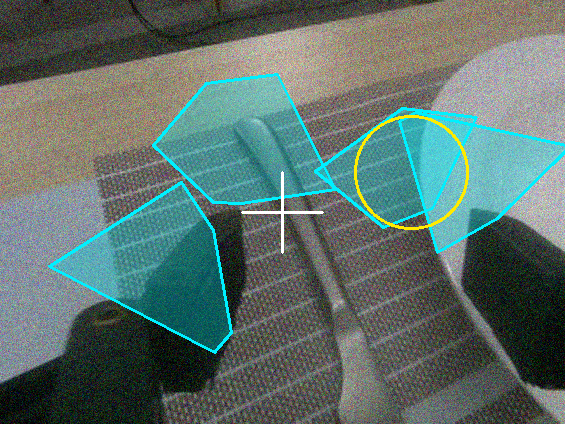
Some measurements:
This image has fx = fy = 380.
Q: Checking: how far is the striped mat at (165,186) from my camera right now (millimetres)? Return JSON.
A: {"result_mm": 178}
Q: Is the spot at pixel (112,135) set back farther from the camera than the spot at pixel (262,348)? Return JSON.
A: {"result": true}
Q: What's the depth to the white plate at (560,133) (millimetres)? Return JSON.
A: {"result_mm": 180}
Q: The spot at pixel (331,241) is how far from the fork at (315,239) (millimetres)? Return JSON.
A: {"result_mm": 8}
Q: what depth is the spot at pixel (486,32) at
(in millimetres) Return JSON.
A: {"result_mm": 268}
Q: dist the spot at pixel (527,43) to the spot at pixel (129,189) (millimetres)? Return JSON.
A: {"result_mm": 204}
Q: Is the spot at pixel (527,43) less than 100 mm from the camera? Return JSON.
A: {"result": false}
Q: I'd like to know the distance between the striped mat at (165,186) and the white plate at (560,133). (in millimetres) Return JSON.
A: {"result_mm": 194}
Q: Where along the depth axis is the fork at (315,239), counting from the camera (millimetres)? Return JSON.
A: {"result_mm": 164}
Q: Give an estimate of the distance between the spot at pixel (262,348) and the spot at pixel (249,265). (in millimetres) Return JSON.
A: {"result_mm": 34}
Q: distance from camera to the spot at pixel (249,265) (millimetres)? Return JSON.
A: {"result_mm": 161}
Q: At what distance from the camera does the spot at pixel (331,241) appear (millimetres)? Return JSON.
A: {"result_mm": 167}
